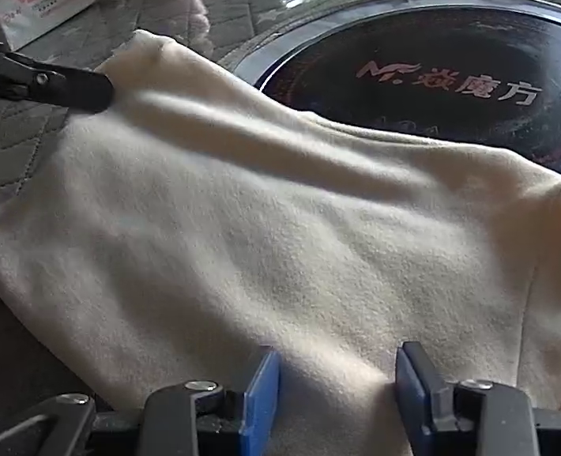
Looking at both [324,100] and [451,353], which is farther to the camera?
[324,100]

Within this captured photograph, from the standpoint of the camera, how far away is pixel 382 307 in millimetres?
168

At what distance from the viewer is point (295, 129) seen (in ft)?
0.784

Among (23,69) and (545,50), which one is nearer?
(23,69)

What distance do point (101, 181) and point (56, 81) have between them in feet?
0.244

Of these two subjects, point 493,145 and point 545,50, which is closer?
point 493,145

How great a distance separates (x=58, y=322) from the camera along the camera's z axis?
19.4 centimetres

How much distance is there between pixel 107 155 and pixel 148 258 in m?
0.060

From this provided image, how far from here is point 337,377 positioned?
152mm

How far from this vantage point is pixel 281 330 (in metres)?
0.167

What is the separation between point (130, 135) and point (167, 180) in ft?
0.169

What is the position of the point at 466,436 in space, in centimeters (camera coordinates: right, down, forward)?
(2.8, 3.2, 8.3)

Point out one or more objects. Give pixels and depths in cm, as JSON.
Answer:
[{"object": "single dark round cooktop", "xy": [493, 83], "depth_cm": 31.7}]

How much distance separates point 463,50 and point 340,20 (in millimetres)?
114

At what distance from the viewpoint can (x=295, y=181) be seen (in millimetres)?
212

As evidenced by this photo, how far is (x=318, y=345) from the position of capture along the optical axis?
0.162 m

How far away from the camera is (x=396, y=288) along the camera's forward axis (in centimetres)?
17.2

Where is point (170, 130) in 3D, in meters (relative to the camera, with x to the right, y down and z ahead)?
(-0.047, -0.041, 0.244)
